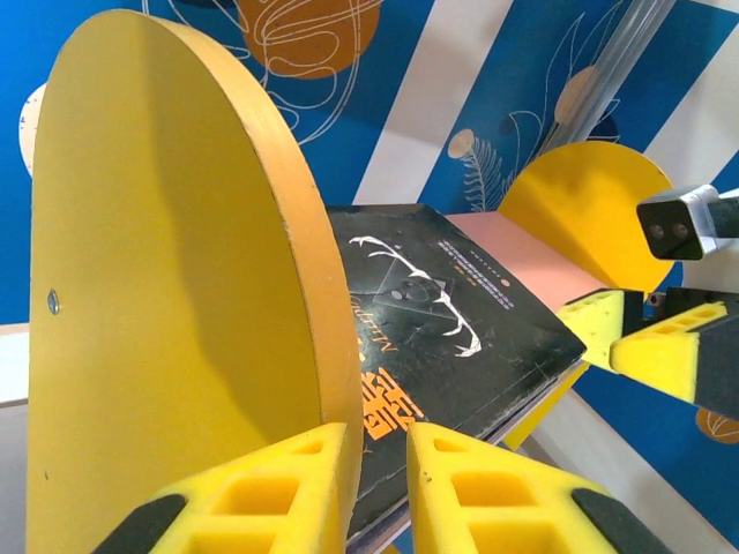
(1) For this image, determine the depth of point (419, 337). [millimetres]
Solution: 201 millimetres
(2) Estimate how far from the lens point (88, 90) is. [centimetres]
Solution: 14.2 centimetres
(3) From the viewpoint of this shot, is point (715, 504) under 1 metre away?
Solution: yes
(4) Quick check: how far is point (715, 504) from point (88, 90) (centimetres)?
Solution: 91.2 centimetres
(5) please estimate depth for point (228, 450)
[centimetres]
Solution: 11.4 centimetres
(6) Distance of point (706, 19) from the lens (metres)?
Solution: 0.671 metres
